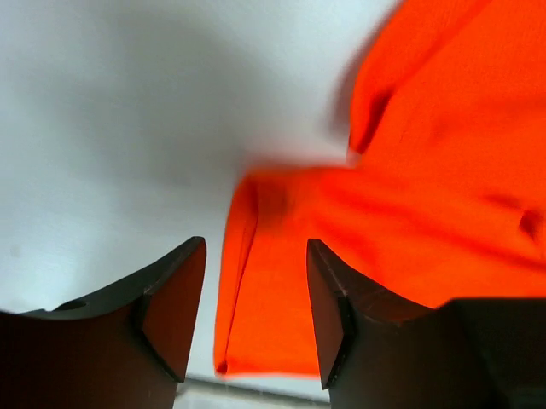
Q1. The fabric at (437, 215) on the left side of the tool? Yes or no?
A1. No.

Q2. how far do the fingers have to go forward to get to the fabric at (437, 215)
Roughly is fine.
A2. 4 centimeters.

